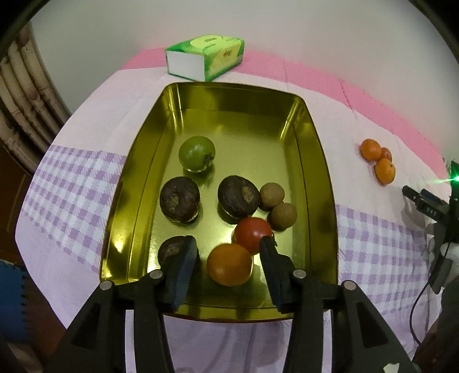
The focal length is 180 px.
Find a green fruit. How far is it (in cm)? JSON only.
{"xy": [196, 153], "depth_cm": 15.8}
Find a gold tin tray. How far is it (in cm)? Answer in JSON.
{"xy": [262, 131], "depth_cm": 21.3}
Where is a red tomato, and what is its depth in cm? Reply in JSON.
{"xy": [251, 229], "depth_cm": 13.7}
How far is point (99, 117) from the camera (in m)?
0.218
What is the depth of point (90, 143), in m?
0.194
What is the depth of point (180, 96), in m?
0.198
